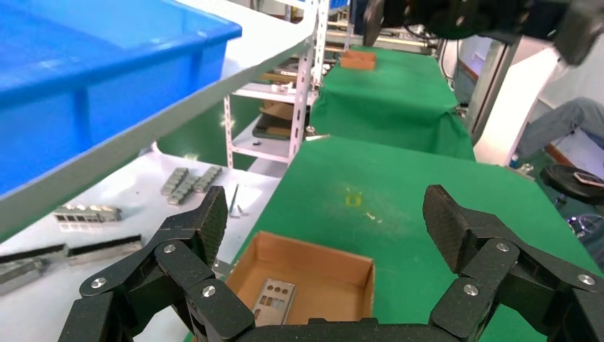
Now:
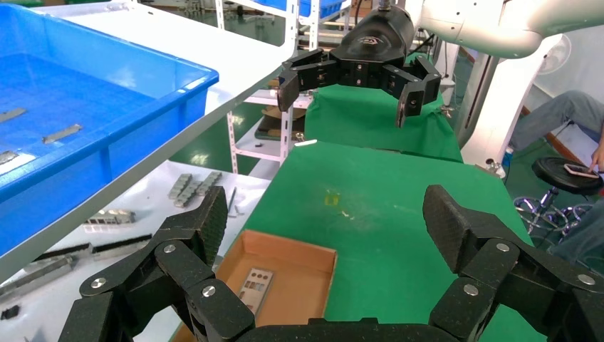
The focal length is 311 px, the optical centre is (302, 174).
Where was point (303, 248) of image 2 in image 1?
[331, 255]
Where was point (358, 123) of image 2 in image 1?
[367, 122]
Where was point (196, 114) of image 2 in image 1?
[212, 75]
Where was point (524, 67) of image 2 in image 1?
[538, 67]
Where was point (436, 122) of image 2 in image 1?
[450, 122]
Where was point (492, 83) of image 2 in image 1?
[503, 85]
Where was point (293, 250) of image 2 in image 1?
[318, 257]
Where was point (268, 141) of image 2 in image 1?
[266, 139]
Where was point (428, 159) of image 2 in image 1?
[452, 159]
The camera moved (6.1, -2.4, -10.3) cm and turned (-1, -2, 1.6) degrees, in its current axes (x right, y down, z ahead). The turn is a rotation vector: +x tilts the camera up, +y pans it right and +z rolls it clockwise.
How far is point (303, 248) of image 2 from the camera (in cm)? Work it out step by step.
In image 1: (331, 255)
Lens distortion: small
Corrected for the turn = (331, 255) rotated by (1, 2, -1.6) degrees = (344, 249)
Shift in x = 344 - 303 = 41 px
Pixels from centre = 344 - 302 = 42 px
Depth = (focal length · move right - pixels from centre · move ahead) / shift = (311 · 6.1 - 42 · (-10.3)) / 41 = (1897.1 - (-432.6)) / 41 = 2329.7 / 41 = 56.8 cm
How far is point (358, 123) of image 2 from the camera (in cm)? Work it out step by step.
In image 1: (367, 122)
Lens distortion: small
Corrected for the turn = (367, 122) rotated by (1, 2, -1.6) degrees = (377, 114)
Shift in x = 377 - 358 = 19 px
Pixels from centre = 377 - 302 = 75 px
Depth = (focal length · move right - pixels from centre · move ahead) / shift = (311 · 6.1 - 75 · (-10.3)) / 19 = (1897.1 - (-772.5)) / 19 = 2669.6 / 19 = 140.5 cm
